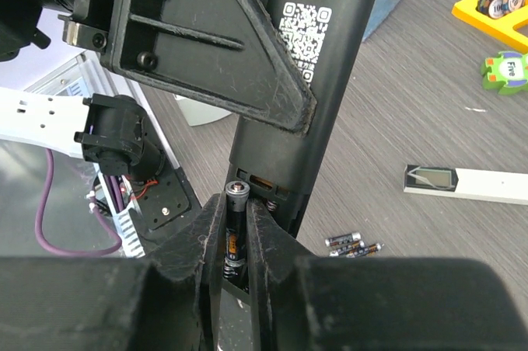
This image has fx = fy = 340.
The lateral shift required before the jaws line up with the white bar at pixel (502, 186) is 290 millimetres to the right.
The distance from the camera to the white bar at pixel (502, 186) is 367 millimetres.
